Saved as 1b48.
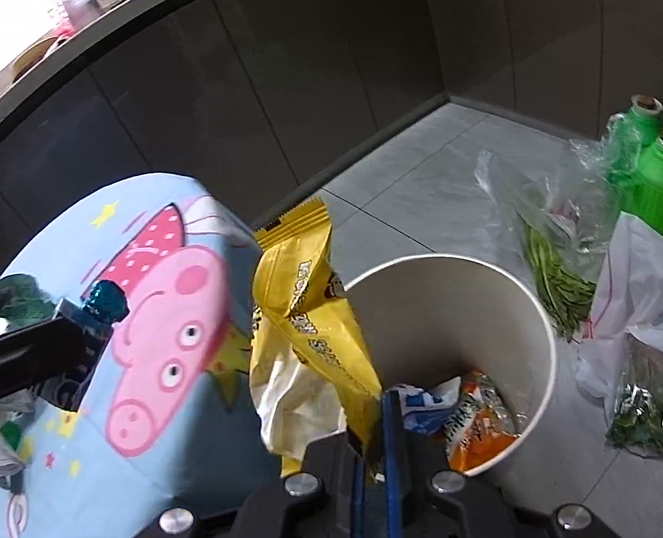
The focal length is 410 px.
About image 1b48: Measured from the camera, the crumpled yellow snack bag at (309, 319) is 151 millimetres away.
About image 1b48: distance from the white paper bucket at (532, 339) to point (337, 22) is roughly 1086 millimetres
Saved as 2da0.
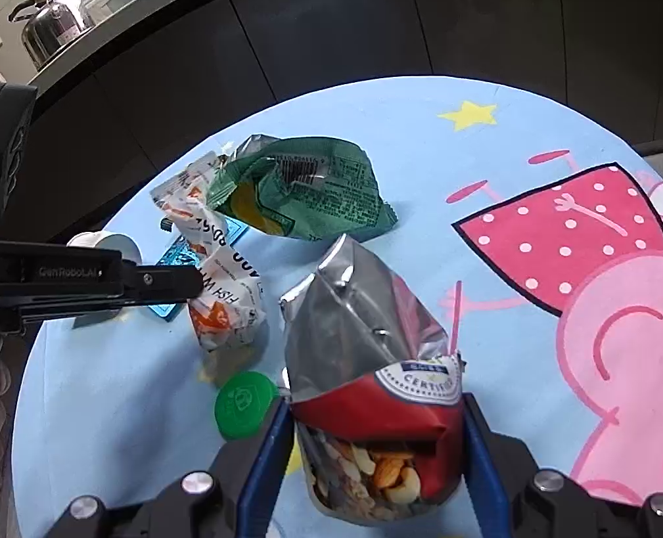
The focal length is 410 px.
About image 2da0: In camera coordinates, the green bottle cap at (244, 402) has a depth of 193 millimetres.
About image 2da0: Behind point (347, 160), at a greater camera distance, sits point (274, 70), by 536 millimetres.
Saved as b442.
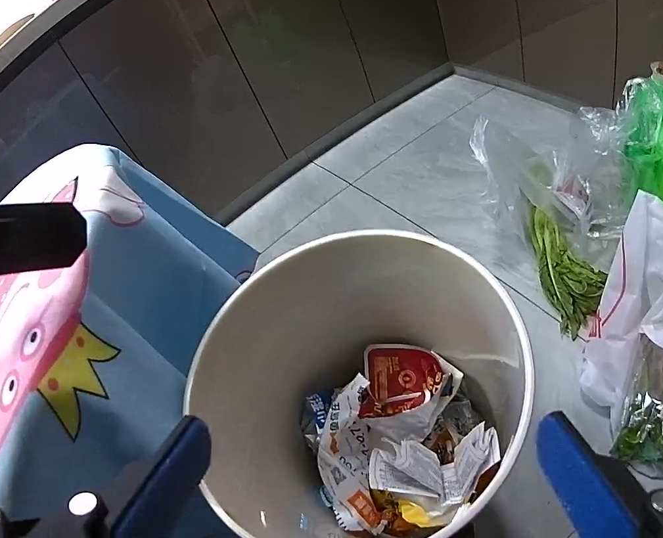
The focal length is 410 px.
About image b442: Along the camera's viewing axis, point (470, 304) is 242 millimetres out.
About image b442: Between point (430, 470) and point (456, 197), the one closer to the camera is point (430, 470).
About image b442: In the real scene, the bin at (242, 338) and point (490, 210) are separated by 749 millimetres, point to point.
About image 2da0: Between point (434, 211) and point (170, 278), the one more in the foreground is point (170, 278).
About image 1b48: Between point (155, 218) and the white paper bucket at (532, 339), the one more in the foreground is the white paper bucket at (532, 339).
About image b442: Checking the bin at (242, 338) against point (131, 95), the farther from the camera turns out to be point (131, 95).
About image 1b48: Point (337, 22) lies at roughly 1033 millimetres from the camera.
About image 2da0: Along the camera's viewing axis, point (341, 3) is 678 millimetres out.
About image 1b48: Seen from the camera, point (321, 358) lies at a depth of 125 millimetres.
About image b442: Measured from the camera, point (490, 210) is 862 millimetres away.
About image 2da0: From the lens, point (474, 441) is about 89 millimetres away.
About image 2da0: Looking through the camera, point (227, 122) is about 849 millimetres away.
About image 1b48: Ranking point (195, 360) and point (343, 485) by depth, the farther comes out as point (195, 360).
